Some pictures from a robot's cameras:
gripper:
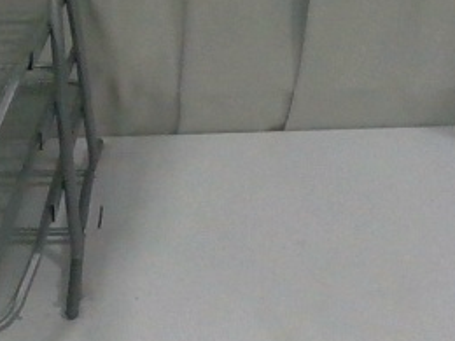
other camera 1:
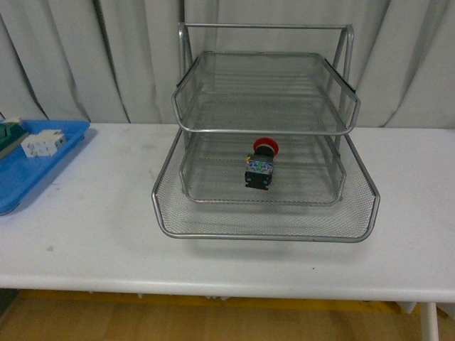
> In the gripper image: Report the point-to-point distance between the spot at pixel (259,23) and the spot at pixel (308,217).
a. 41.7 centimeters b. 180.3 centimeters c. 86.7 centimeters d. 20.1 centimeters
d
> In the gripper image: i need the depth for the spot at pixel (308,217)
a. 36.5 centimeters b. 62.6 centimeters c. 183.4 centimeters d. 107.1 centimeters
b
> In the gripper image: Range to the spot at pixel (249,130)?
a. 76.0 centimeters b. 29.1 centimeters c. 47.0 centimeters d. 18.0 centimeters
a
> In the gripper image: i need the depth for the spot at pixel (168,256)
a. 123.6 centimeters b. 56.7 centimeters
b
